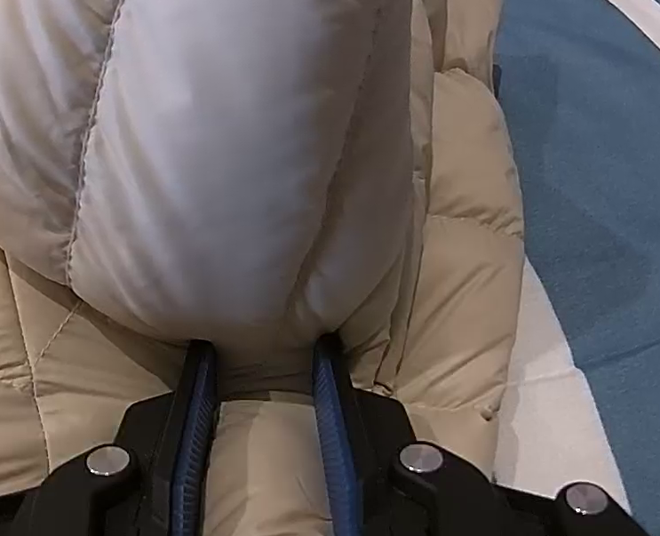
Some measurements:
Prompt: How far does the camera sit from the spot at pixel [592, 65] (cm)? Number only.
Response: 19.4

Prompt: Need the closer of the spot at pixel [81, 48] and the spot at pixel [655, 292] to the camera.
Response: spot at pixel [81, 48]

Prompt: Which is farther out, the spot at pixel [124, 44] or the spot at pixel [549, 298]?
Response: spot at pixel [549, 298]

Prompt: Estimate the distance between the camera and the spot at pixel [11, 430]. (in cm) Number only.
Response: 9.7

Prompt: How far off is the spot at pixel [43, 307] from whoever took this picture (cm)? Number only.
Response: 10.9

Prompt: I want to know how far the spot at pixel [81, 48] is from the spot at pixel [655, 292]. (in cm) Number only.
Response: 15.0

